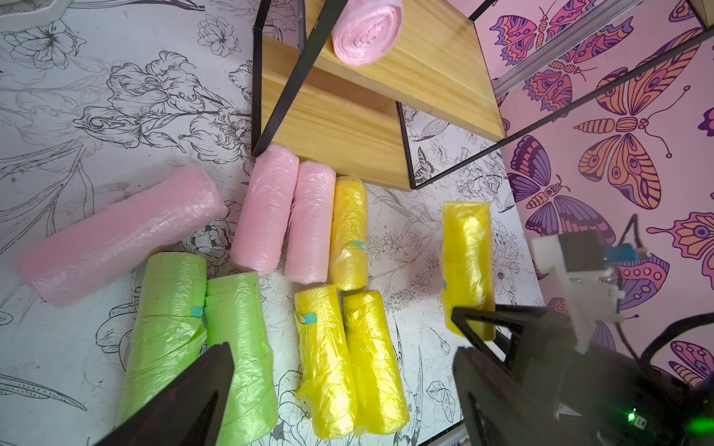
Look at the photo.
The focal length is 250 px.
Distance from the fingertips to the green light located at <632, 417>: 228 millimetres.
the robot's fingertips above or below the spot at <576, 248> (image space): Below.
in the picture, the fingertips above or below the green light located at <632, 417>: Above.
